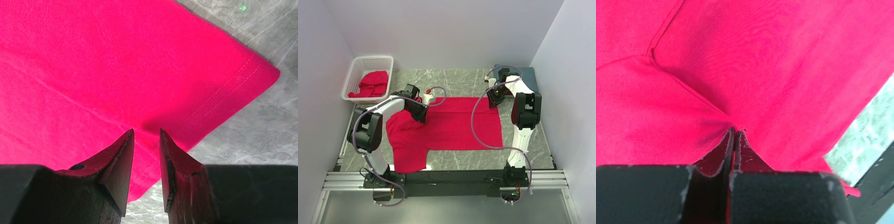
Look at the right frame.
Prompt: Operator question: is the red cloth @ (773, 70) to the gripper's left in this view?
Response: No.

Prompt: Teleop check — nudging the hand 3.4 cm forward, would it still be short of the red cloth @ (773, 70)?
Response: Yes.

